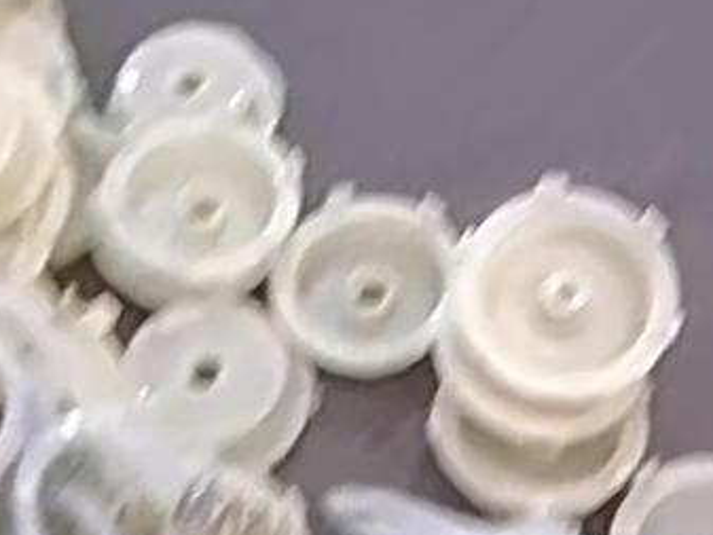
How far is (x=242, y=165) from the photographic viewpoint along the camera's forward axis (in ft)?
1.384

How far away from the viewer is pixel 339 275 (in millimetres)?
415

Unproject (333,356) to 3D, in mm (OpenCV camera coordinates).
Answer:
(-6, 24, 400)

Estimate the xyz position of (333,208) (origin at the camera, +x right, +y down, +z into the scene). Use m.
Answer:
(-0.007, -0.017, 0.419)

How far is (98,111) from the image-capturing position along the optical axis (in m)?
0.455

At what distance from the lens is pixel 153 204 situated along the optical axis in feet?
1.370

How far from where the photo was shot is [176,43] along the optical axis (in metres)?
0.453

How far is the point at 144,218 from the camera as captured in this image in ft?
1.352

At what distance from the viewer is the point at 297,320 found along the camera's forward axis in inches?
15.84

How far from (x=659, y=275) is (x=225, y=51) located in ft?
0.556

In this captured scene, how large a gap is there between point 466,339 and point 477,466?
3.3cm

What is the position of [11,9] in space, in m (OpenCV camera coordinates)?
(-0.107, -0.080, 0.447)

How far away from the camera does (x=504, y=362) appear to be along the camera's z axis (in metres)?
0.357

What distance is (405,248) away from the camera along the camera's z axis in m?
0.416
